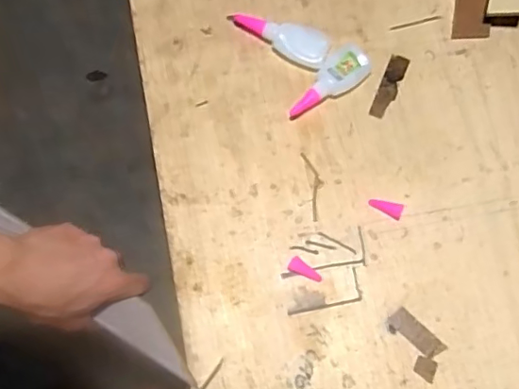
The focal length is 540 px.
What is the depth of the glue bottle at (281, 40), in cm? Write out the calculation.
Edges: (229, 17), (327, 55)
Physical size ≈ 11.2 cm
Size in the image = √((327 − 229)² + (55 − 17)²) = 105 px
Distance = focal length × physical size / size in the image = 540 × 11.2 / 105 = 57.6 cm
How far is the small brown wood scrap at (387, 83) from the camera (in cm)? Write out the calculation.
Edges: (402, 55), (377, 118)
Physical size ≈ 7.1 cm
Size in the image = √((402 − 377)² + (118 − 55)²) = 68 px
Distance = focal length × physical size / size in the image = 540 × 7.1 / 68 = 56.4 cm
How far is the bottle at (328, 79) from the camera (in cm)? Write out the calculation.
Edges: (291, 120), (361, 50)
Physical size ≈ 10.4 cm
Size in the image = √((361 − 291)² + (120 − 50)²) = 99 px
Distance = focal length × physical size / size in the image = 540 × 10.4 / 99 = 56.7 cm
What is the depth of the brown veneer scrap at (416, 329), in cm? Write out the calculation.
Edges: (391, 314), (438, 355)
Physical size ≈ 6.1 cm
Size in the image = √((438 − 391)² + (355 − 314)²) = 62 px
Distance = focal length × physical size / size in the image = 540 × 6.1 / 62 = 53.1 cm
